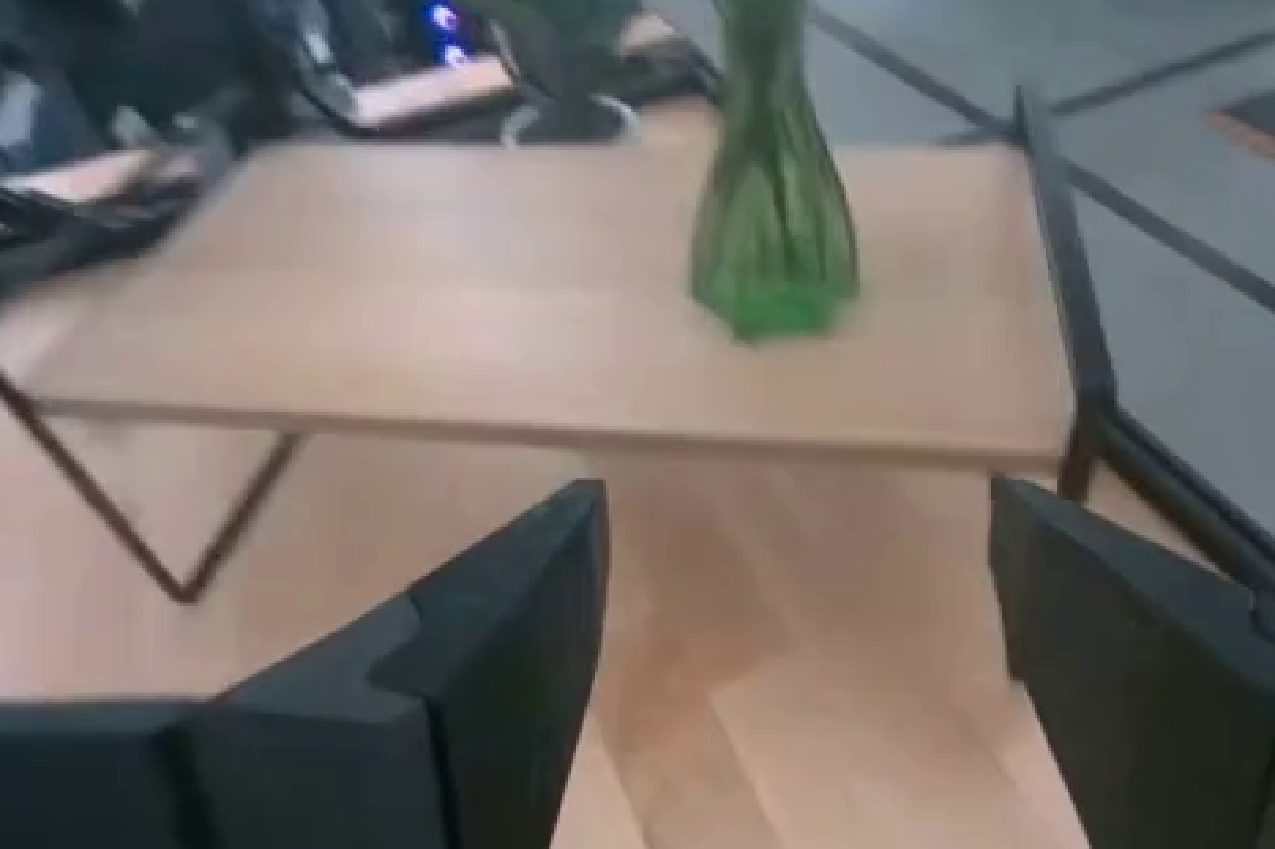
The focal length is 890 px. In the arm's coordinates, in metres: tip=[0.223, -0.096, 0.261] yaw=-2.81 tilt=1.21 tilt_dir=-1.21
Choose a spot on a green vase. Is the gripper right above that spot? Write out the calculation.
Green vase: at (774, 238)
Where the gripper would land: below the image
Gap right in the image ≈ -0.002 m
Gap up in the image ≈ 0.206 m
Image right, in the arm's axes = (cos(yaw), sin(yaw)) = (cos(-2.81), sin(-2.81)) = (-0.946, -0.326)
Image up, in the arm's axes = (-sin(yaw), cos(yaw)) = (0.326, -0.946)
Move = gap right · image right + gap up · image up = -0.002 · (-0.946, -0.326) + 0.206 · (0.326, -0.946) = (0.069, -0.194) m
Target = tip + move = (0.223, -0.096) + (0.069, -0.194) = (0.292, -0.290) m
Distance to move = √(0.069² + (-0.194)²) = 0.206 m
Lined up (within 0.02 m)? 0.206 ≥ 0.02, so no
